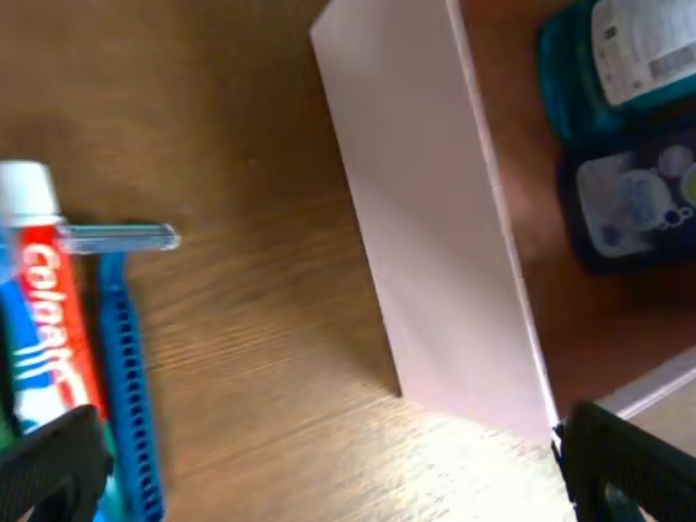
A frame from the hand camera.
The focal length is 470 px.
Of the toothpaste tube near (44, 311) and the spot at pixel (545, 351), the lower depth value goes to the toothpaste tube near (44, 311).
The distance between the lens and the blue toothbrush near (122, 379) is 17.0 centimetres.
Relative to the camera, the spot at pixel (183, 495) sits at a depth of 18.7 centimetres.
